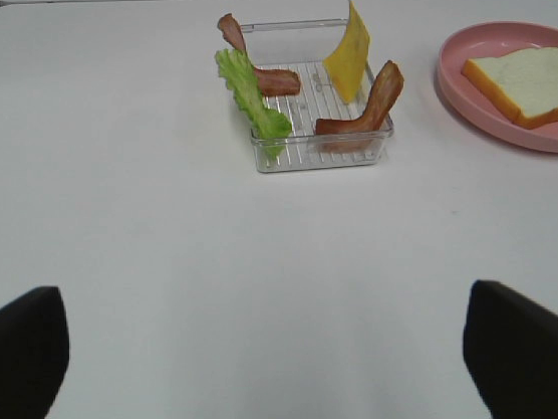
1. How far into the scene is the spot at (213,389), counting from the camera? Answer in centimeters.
about 35.3 centimeters
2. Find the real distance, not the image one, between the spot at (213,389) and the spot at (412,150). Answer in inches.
about 12.0 inches
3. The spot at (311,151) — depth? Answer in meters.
about 0.471 meters
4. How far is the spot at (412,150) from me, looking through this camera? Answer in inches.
about 20.0 inches
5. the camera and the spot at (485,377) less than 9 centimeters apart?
no
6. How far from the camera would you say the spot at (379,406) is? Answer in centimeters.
about 35.1 centimeters
